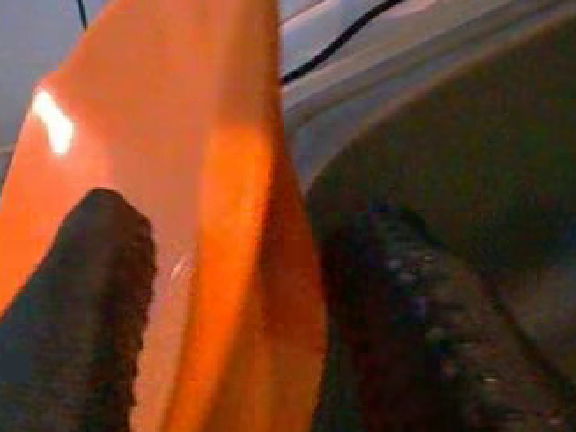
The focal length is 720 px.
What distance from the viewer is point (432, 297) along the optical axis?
0.246ft

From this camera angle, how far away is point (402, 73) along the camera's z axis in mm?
413

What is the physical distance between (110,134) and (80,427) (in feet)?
0.61

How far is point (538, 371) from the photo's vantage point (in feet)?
0.22

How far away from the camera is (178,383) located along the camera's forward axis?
73 mm

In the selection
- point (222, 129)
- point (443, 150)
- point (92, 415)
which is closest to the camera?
point (92, 415)

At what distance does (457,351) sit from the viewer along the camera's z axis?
0.07 m

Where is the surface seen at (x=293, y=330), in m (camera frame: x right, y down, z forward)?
(0.000, 0.016, 0.098)

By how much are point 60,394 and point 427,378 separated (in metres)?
0.03

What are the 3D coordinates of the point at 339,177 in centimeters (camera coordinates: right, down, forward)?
(2.7, -2.2, 39.6)

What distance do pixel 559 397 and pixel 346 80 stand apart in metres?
0.39

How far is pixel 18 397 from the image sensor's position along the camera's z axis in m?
0.06

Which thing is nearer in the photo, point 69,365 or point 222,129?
point 69,365

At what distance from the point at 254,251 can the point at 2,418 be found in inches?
1.38

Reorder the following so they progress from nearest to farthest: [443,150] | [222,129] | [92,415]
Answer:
1. [92,415]
2. [222,129]
3. [443,150]

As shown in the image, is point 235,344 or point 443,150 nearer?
point 235,344

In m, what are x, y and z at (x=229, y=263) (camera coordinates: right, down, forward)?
(-0.007, 0.006, 0.083)

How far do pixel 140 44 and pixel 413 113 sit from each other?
0.22 m

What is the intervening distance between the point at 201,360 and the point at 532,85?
345 millimetres

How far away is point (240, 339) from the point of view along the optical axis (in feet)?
0.27

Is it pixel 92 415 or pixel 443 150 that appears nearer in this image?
pixel 92 415

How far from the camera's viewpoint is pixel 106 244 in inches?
3.27

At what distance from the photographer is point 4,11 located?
52.9 cm
